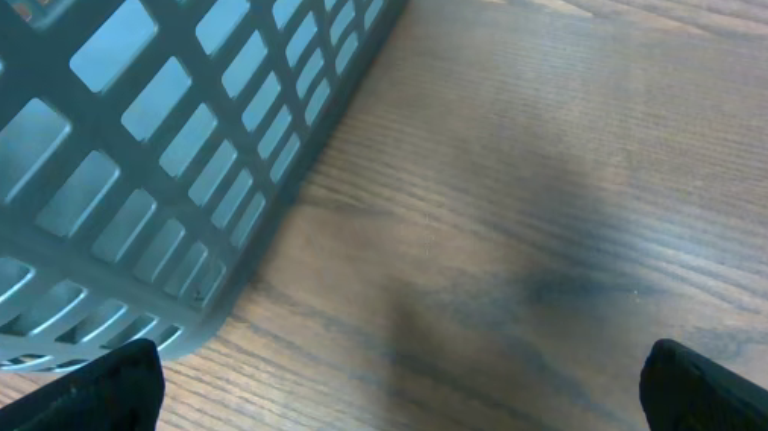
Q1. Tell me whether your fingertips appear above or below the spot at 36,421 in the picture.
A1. Above

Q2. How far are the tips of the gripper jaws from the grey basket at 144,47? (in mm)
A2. Roughly 109 millimetres

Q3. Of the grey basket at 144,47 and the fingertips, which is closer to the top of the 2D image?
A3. The grey basket at 144,47

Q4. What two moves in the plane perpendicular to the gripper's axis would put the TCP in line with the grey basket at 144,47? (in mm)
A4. Left: 70 millimetres, up: 48 millimetres

